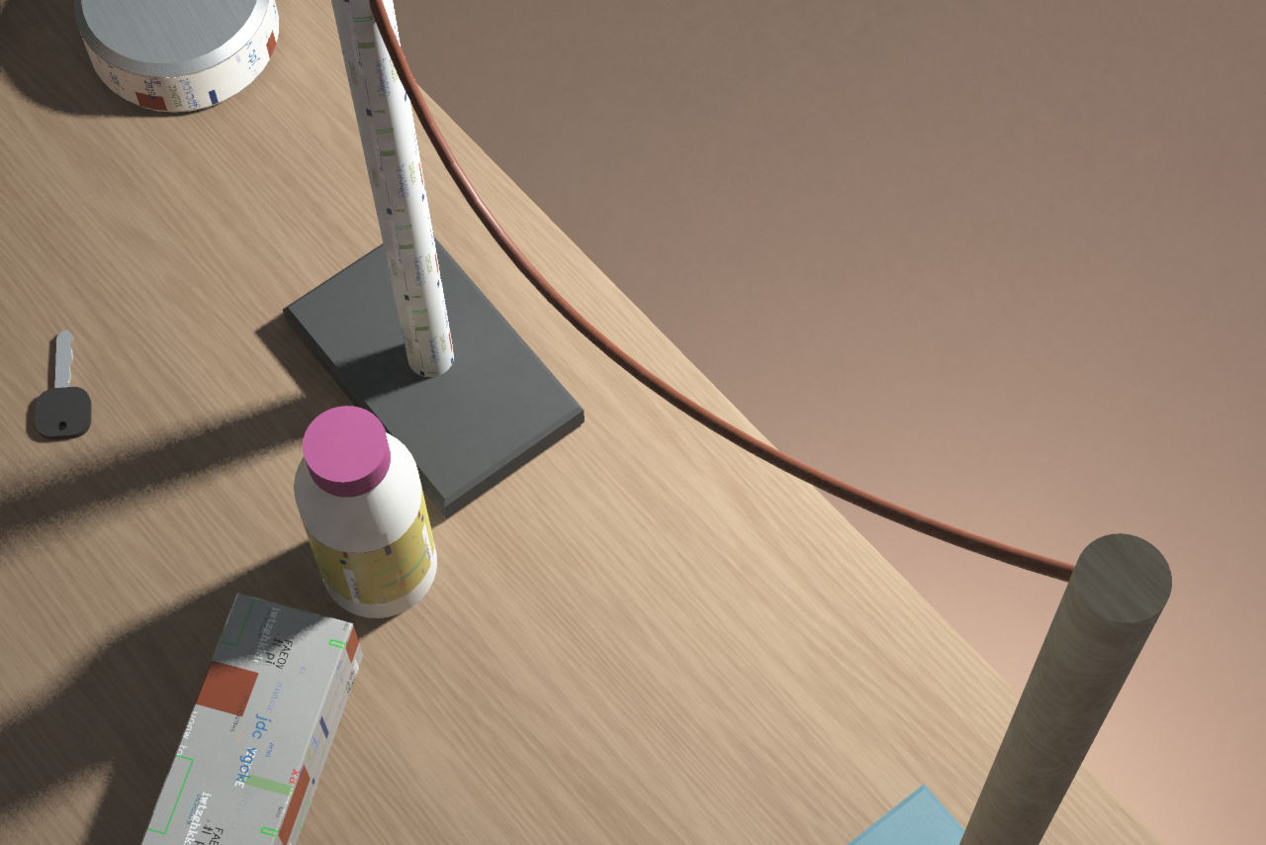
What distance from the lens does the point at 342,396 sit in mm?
952

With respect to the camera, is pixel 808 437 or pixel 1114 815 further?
pixel 808 437

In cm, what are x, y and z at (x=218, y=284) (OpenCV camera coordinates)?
(-17.5, -5.8, 97.6)

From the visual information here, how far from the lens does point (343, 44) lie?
2.418 feet

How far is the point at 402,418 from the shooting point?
930mm

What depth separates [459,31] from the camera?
5.876ft

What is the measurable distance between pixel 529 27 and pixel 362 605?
972 mm

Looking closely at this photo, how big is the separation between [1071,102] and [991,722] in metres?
0.96

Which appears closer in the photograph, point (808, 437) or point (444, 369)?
point (444, 369)

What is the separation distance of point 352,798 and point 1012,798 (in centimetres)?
33.2

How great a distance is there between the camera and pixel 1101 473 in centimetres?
161.9

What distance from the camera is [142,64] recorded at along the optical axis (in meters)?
0.98

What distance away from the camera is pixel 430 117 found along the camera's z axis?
74.3 centimetres

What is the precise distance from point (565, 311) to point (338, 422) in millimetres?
125

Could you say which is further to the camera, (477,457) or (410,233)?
(477,457)

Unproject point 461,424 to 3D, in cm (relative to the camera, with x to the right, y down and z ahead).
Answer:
(-6.9, 0.1, 92.9)

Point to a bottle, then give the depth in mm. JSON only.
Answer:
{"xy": [364, 514], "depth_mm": 832}

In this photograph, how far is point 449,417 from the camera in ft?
3.05
